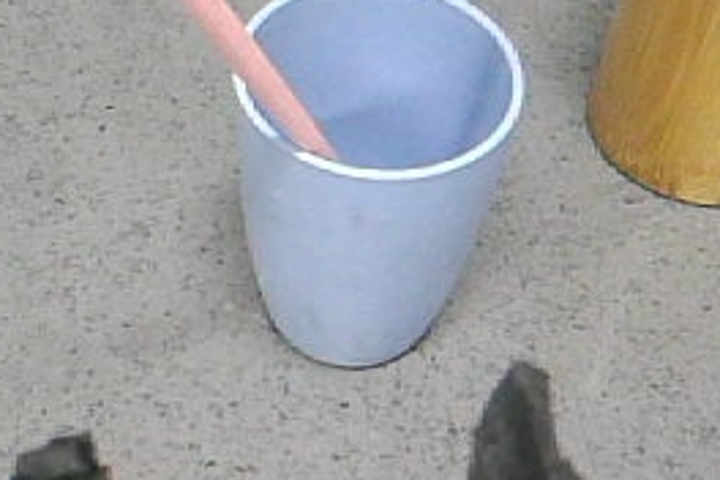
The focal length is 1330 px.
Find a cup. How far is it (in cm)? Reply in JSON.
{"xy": [407, 75], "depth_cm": 40.0}
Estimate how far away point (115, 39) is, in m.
0.517
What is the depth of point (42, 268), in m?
0.443
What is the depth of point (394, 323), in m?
0.397
